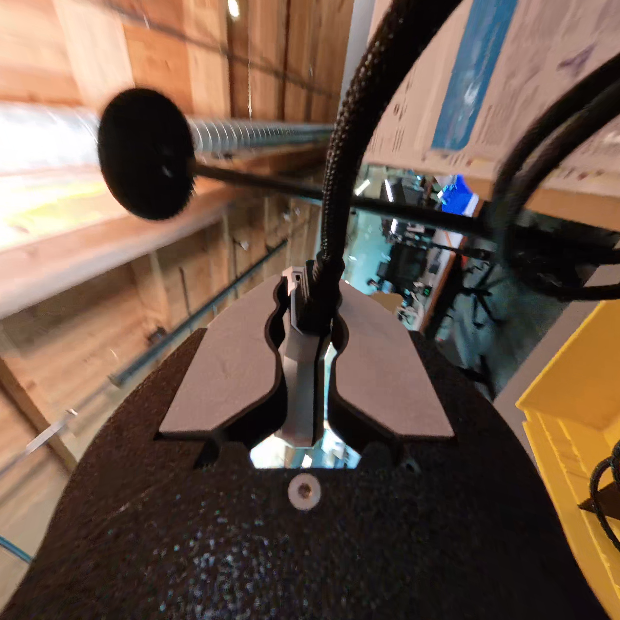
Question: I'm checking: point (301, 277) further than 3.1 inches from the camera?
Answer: yes

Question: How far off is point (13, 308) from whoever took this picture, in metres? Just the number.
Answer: 1.126

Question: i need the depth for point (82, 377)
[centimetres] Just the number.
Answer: 255.2

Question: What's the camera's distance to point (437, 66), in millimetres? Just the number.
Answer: 363

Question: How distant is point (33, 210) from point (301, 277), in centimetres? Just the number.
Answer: 204.5

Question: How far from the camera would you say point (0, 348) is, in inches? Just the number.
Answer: 66.7

